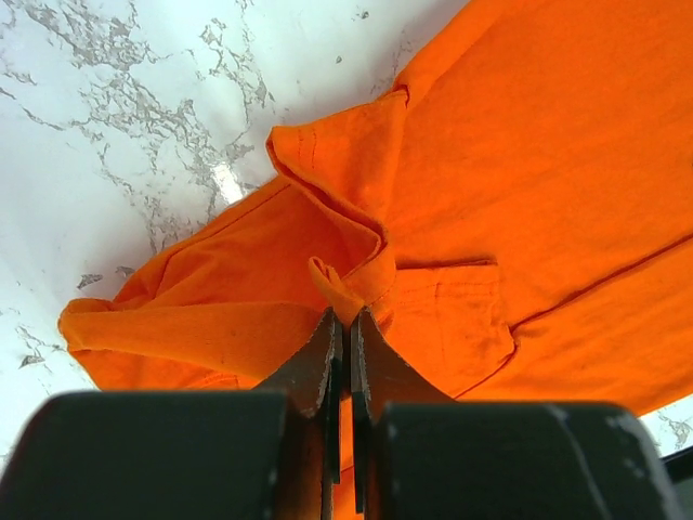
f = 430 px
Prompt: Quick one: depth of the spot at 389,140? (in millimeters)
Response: The depth is 199 millimeters.

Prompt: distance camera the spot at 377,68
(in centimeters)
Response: Around 20.4 centimeters.

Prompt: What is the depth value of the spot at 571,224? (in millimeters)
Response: The camera is 244 millimeters from the spot at 571,224.

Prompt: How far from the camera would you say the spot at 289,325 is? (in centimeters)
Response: The depth is 15.9 centimeters.

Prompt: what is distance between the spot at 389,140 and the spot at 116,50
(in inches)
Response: Best guess: 5.1 inches.

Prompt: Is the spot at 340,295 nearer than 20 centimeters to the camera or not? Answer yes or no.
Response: Yes

